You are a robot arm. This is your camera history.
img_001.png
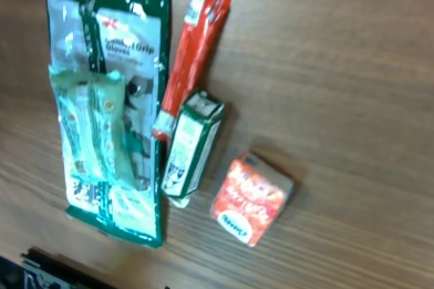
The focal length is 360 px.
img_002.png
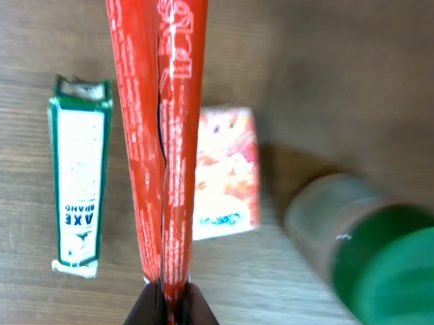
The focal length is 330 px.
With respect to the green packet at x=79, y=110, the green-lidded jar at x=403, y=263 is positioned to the right in the frame.
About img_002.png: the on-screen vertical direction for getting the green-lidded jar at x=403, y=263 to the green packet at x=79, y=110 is up
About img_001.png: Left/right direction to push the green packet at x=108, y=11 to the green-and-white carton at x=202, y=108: right.
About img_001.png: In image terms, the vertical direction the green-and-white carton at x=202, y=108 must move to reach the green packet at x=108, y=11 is up.
